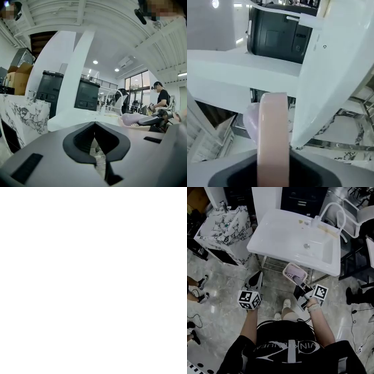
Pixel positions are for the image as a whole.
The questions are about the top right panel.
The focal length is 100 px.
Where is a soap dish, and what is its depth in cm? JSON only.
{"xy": [272, 138], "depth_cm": 8.2}
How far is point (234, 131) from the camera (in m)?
2.500
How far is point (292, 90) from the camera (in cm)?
81.9
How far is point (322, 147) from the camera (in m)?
0.452
